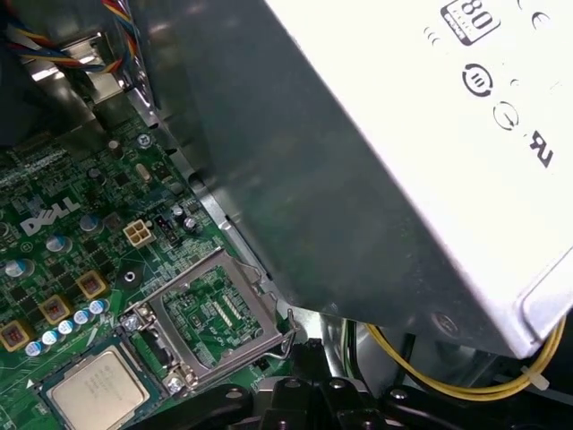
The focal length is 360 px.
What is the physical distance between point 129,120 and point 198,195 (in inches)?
2.11

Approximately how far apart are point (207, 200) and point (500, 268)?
0.16 meters

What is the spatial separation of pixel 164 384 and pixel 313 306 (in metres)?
0.08

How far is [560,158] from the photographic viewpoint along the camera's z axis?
0.07 m

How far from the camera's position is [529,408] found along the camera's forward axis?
180mm

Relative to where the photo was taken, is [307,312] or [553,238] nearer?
[553,238]

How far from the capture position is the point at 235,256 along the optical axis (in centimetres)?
18.9

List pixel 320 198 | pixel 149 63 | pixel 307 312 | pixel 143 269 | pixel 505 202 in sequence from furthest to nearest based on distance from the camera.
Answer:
pixel 307 312 → pixel 143 269 → pixel 149 63 → pixel 320 198 → pixel 505 202

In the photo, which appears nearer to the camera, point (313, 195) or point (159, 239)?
point (313, 195)

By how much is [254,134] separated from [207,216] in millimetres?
102

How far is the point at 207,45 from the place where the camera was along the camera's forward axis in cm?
8.6

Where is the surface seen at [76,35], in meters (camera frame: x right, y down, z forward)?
(-0.088, -0.077, 0.147)

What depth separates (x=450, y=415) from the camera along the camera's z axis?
94mm

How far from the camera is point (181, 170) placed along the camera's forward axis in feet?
0.65

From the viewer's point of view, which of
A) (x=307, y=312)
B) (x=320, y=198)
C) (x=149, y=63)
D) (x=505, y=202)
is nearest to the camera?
(x=505, y=202)

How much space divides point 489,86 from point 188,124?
0.12 m

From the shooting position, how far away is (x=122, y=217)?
178 mm

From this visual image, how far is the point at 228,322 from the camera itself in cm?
18.1

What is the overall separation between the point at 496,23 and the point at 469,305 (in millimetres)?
53

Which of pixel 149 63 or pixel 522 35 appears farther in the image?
pixel 149 63

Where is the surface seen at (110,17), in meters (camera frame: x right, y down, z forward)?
(-0.072, -0.082, 0.142)

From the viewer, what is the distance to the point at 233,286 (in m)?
0.19

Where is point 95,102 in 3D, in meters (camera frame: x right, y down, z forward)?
(-0.086, -0.053, 0.158)
